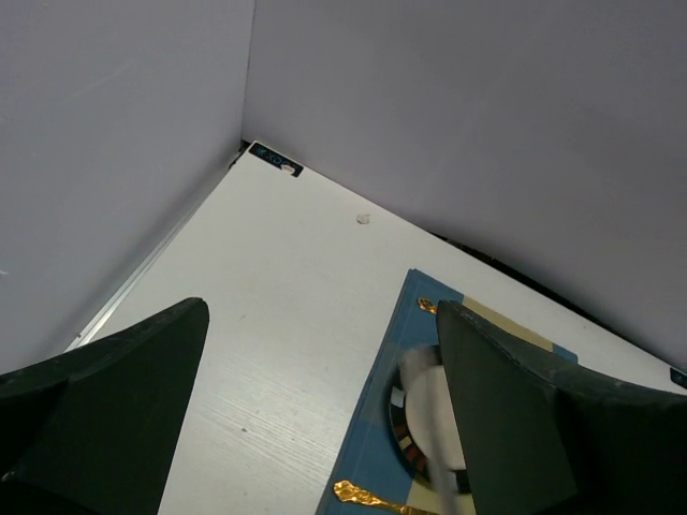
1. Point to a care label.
I can't tell, because I don't see any care label.
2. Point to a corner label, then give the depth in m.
(276, 161), 0.84 m
